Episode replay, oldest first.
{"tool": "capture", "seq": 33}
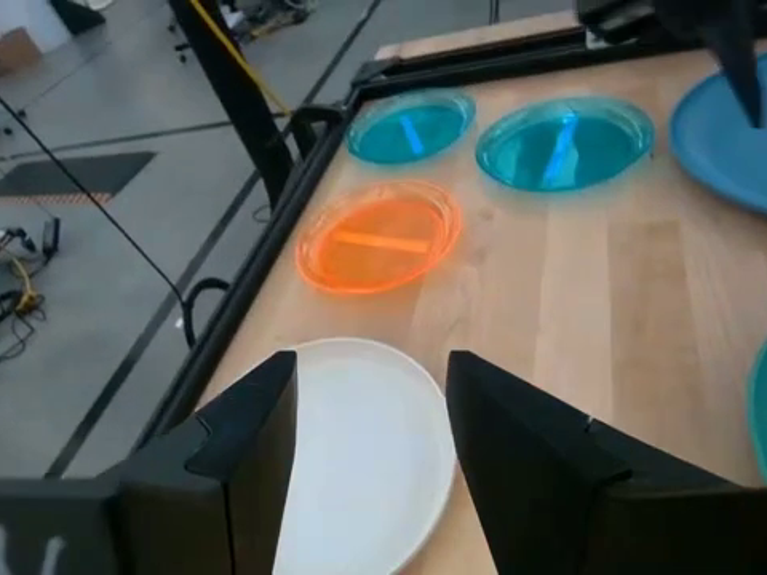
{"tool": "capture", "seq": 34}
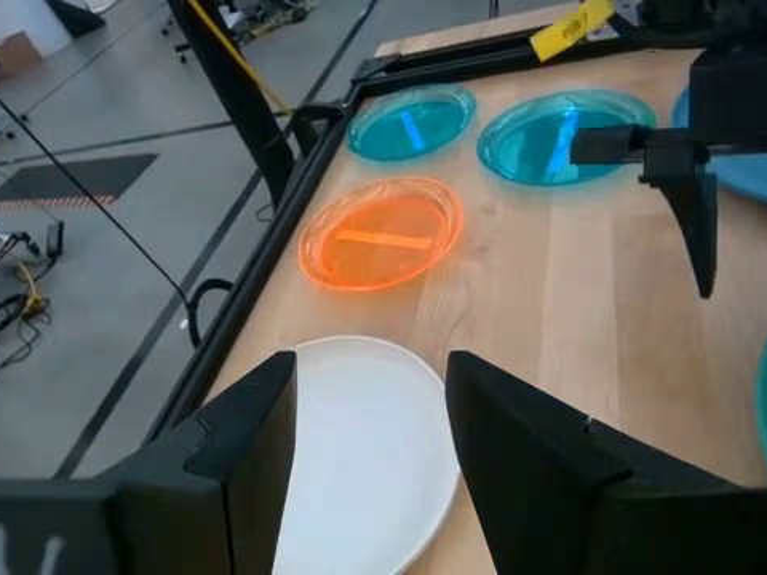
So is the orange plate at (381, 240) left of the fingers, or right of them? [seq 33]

Right

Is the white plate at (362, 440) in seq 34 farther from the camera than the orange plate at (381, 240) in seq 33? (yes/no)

No

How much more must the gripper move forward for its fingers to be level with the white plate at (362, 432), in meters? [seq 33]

0.206 metres

